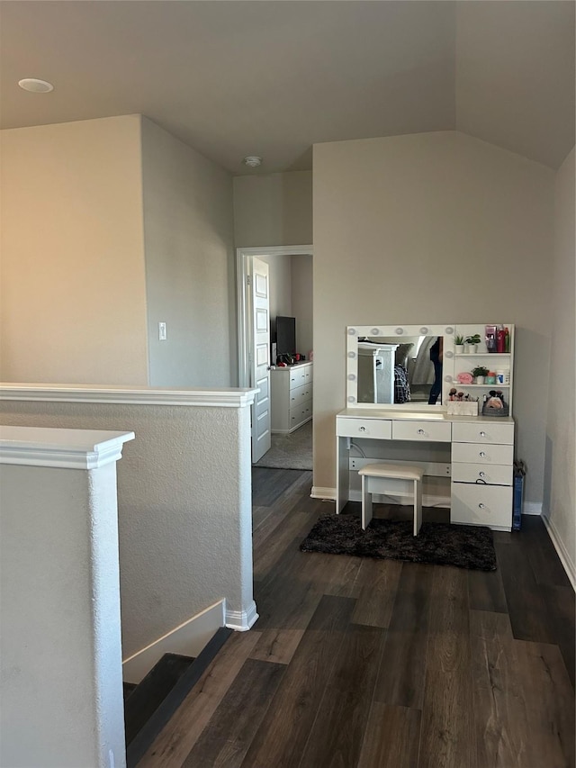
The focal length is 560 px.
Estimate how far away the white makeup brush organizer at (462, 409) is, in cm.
381.2
